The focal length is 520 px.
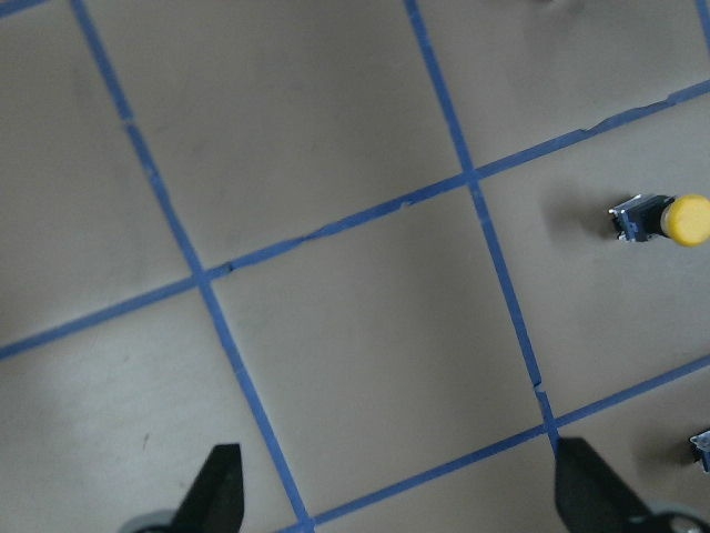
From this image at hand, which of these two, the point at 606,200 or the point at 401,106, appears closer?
the point at 401,106

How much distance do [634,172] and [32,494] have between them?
1.899ft

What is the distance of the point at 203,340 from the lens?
425 millimetres

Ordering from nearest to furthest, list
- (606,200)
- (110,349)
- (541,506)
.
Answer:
(110,349) < (606,200) < (541,506)

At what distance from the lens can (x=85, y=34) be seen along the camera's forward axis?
1.262ft

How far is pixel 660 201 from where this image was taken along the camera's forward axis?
0.416 m

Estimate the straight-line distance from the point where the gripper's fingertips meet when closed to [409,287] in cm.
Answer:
28.3

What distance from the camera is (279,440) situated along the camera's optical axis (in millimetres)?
443

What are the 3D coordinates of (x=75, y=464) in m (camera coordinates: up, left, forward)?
(-0.165, 0.234, 0.427)

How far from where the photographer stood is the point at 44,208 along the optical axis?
0.398 metres

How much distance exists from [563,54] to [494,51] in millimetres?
59

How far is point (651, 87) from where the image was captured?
1.440 feet

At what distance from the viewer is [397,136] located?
421 mm

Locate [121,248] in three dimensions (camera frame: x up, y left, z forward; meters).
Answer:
(0.015, 0.186, 0.408)

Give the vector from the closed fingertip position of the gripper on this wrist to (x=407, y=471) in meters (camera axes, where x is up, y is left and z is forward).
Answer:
(-0.125, -0.033, 0.300)

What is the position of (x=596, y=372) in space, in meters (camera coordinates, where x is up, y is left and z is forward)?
(-0.096, -0.217, 0.468)

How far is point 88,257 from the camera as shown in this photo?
0.406 meters

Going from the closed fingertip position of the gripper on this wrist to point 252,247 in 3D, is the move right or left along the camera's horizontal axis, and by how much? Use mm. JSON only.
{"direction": "left", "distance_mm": 97}

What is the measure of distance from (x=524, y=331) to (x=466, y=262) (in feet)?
0.270

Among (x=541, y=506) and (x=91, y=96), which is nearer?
(x=91, y=96)

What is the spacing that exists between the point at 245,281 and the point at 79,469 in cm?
21.0

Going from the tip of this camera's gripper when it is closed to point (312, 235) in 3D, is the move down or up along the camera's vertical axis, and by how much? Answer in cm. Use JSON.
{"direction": "up", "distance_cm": 8.3}

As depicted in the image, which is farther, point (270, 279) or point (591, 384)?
point (591, 384)

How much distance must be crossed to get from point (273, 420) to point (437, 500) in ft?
0.550

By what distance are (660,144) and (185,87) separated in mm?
400

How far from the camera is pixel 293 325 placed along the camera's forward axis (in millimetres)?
432

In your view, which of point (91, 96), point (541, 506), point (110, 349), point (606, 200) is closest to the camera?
point (91, 96)
